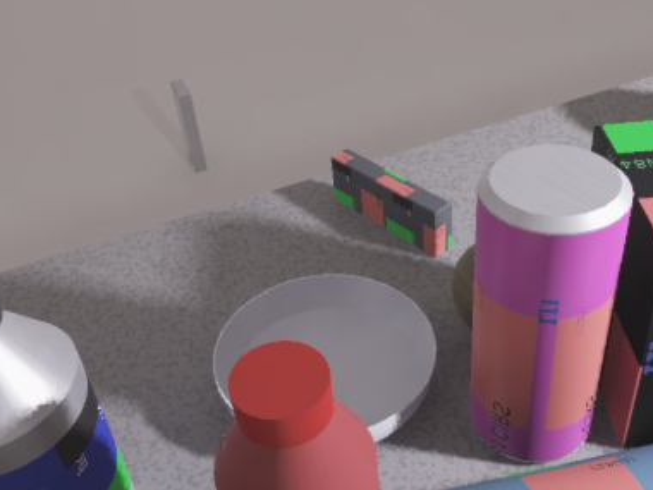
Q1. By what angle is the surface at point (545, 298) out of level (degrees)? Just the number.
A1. 90

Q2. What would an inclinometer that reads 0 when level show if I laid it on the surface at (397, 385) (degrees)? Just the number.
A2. 0

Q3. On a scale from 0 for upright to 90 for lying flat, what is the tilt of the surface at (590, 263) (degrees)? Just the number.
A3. 0

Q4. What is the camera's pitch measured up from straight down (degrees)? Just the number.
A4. 51

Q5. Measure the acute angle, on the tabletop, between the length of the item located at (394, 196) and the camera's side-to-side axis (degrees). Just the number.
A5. 50

